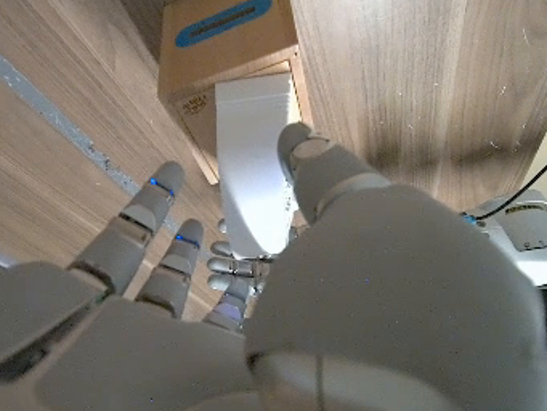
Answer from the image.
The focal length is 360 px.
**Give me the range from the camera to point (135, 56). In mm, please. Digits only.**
299

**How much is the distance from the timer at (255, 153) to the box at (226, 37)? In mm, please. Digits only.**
77

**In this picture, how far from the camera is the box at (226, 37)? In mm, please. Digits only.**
229

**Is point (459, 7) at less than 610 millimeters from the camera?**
yes

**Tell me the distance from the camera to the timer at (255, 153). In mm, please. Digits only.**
200

